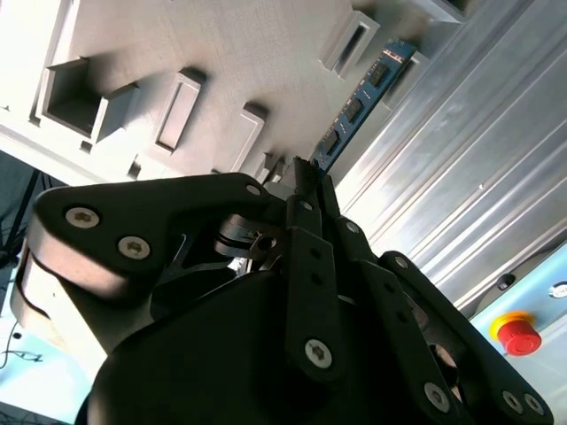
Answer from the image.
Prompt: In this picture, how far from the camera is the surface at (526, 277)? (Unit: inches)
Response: 10.8 inches

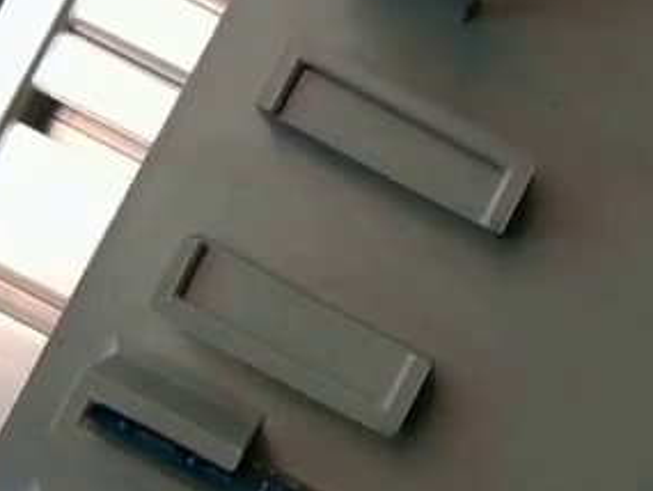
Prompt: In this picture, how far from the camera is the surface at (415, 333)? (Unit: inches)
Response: 7.8 inches

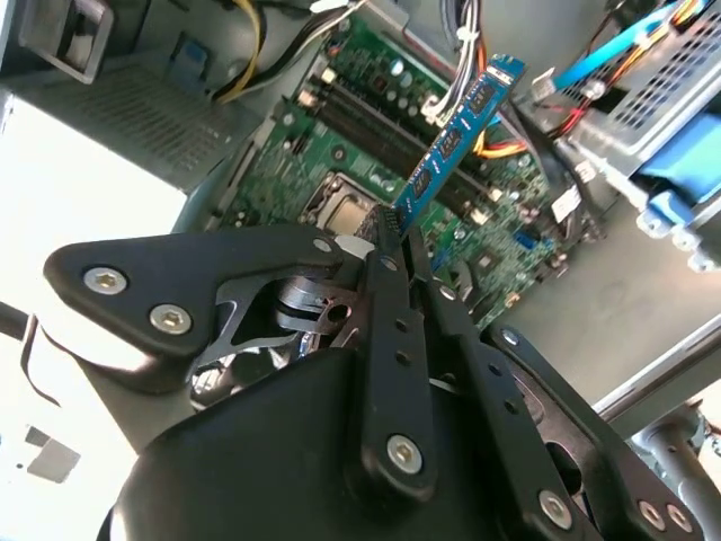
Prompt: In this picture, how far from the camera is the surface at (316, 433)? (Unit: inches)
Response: 2.8 inches

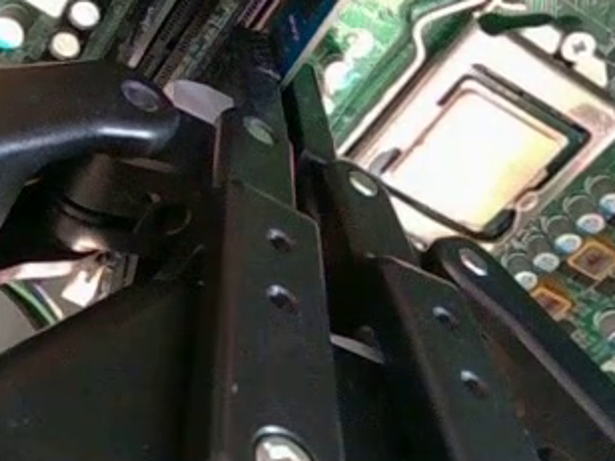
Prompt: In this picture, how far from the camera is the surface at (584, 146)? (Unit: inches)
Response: 7.5 inches

